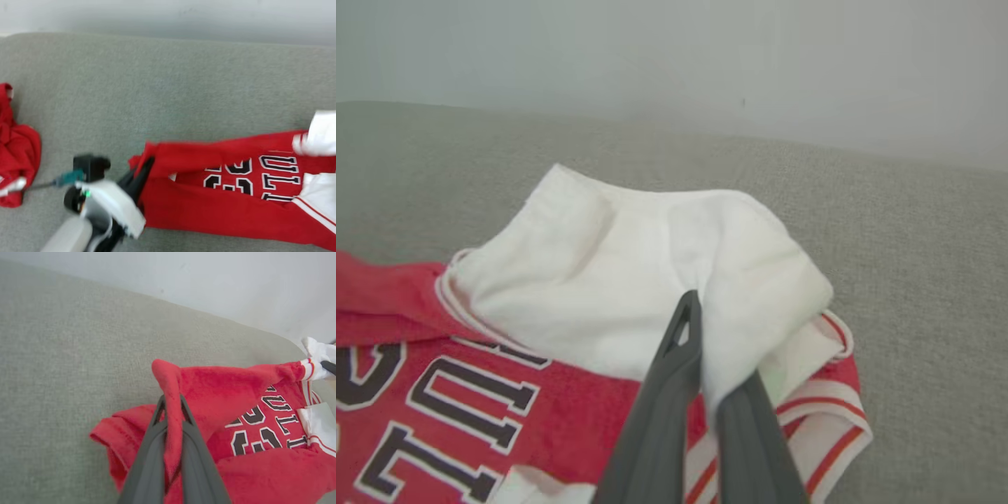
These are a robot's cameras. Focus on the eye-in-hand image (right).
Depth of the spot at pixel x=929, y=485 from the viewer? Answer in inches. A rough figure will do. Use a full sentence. From the viewpoint of this photo, the spot at pixel x=929, y=485 is 5 inches away.
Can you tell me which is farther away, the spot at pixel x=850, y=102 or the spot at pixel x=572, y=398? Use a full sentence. Between the spot at pixel x=850, y=102 and the spot at pixel x=572, y=398, the one lying at greater depth is the spot at pixel x=850, y=102.
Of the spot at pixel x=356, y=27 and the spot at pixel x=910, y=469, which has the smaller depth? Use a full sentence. Depth-wise, of the spot at pixel x=356, y=27 and the spot at pixel x=910, y=469, the nearer is the spot at pixel x=910, y=469.
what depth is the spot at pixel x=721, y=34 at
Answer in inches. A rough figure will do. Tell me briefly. The depth of the spot at pixel x=721, y=34 is 17 inches.
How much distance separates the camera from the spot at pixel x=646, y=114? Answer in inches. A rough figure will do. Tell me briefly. The depth of the spot at pixel x=646, y=114 is 23 inches.
